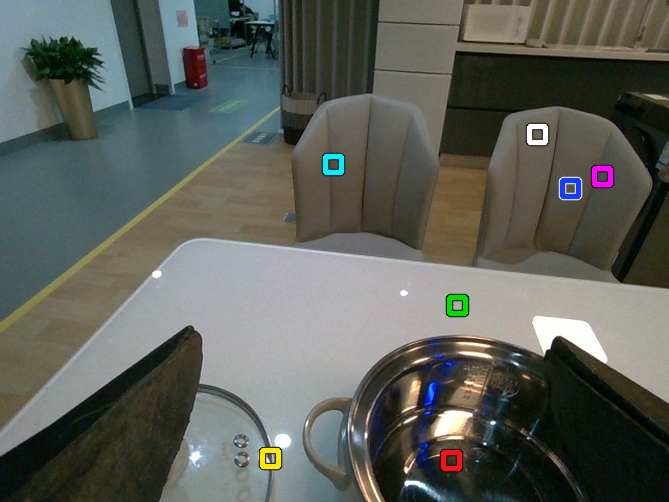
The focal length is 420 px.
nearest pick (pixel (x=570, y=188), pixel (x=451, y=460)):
pixel (x=451, y=460)
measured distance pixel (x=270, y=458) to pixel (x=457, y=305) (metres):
0.40
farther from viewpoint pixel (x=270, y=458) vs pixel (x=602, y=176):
pixel (x=602, y=176)
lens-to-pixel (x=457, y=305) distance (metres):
0.70
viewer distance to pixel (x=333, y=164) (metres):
1.40
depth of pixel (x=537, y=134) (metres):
1.28
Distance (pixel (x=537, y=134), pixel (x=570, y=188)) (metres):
0.21
